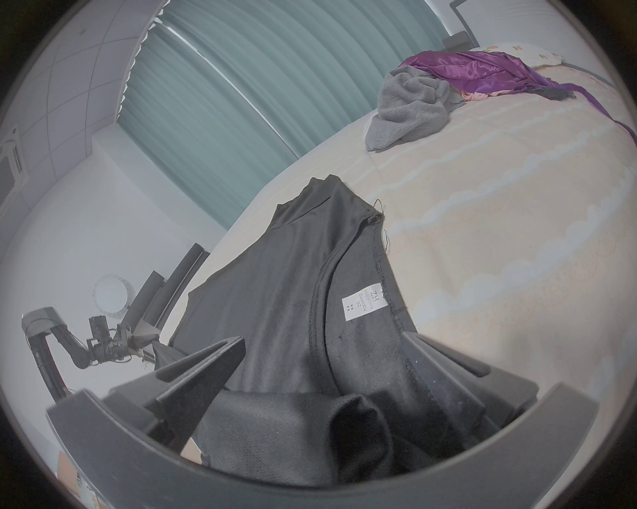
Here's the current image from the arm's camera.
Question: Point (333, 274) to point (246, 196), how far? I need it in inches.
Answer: 84.2 inches

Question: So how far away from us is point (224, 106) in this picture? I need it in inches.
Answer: 46.7 inches, roughly.

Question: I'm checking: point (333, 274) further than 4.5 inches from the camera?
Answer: Yes

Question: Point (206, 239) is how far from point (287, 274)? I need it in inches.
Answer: roughly 101.2 inches

